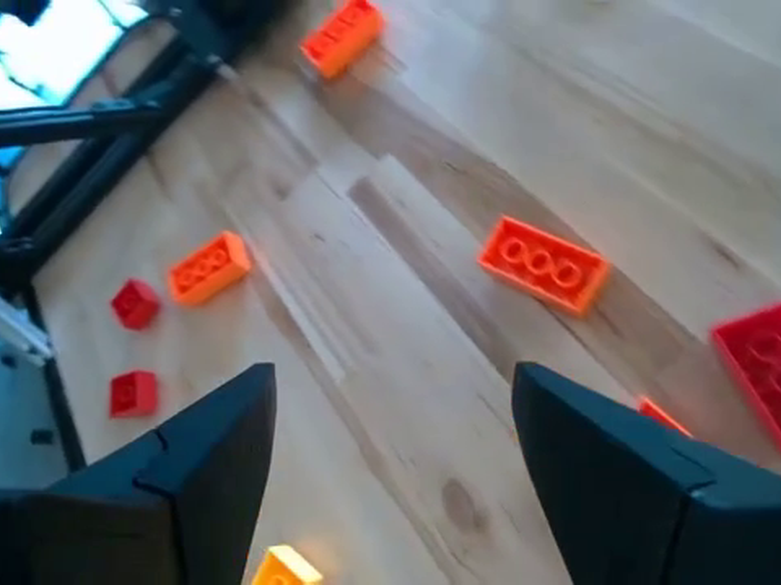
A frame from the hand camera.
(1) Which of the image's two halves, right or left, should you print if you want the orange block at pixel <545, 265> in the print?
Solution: Right
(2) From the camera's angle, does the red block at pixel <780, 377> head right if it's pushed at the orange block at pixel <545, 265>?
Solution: No
